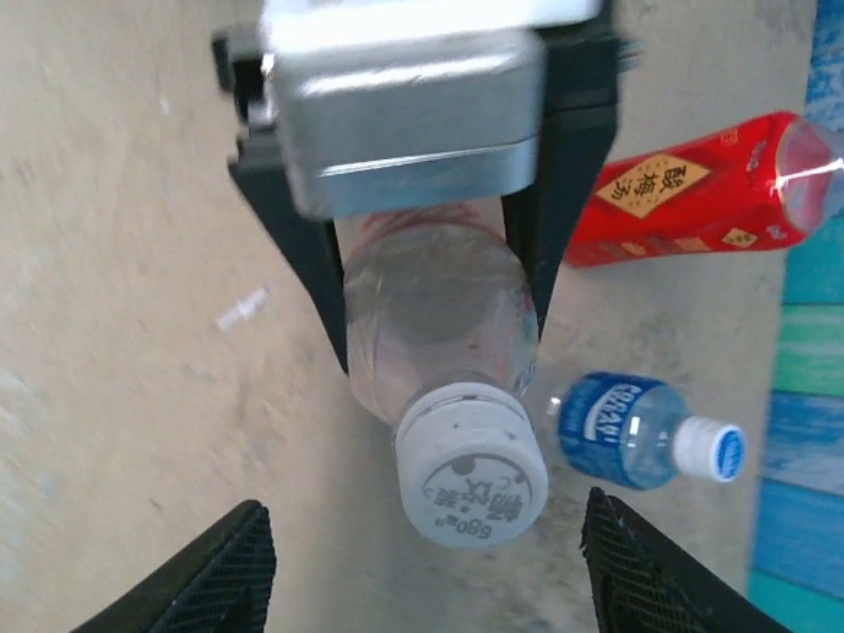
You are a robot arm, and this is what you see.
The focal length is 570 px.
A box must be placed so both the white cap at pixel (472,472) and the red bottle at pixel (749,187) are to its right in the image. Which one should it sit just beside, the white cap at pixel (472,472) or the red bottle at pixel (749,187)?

the white cap

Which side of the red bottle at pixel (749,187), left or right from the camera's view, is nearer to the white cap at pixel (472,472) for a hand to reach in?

left

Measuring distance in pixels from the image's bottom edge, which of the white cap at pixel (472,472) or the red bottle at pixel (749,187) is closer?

the white cap

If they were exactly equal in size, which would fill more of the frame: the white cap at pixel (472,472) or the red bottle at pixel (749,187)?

the white cap

